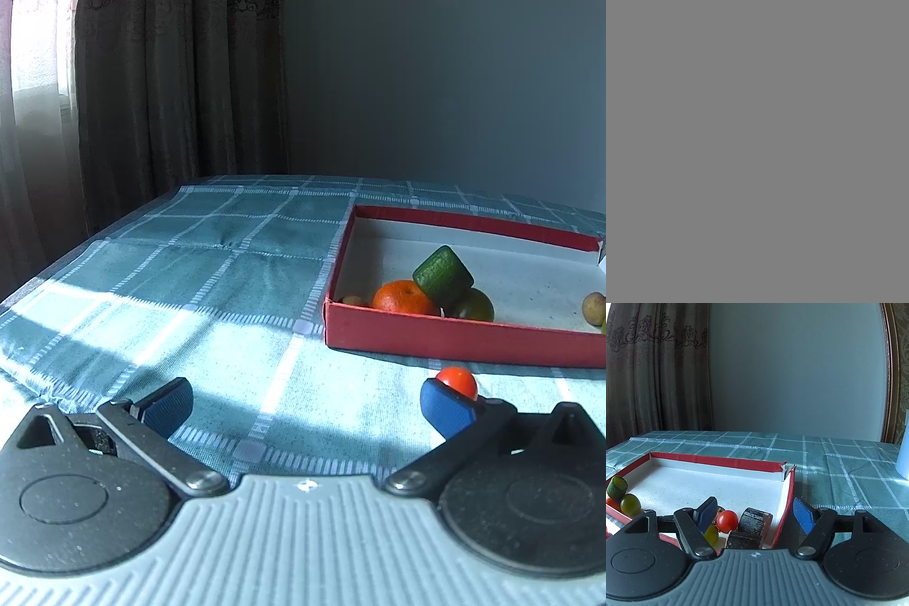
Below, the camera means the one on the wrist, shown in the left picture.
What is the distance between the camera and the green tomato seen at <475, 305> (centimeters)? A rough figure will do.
21
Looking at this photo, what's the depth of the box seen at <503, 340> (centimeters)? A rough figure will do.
19
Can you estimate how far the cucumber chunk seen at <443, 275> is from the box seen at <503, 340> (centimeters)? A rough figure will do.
6
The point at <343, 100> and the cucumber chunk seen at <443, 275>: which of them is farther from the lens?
point at <343, 100>
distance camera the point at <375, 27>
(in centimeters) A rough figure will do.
90
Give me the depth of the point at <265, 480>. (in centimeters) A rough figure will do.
6
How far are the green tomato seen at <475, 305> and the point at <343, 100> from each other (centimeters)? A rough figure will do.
116
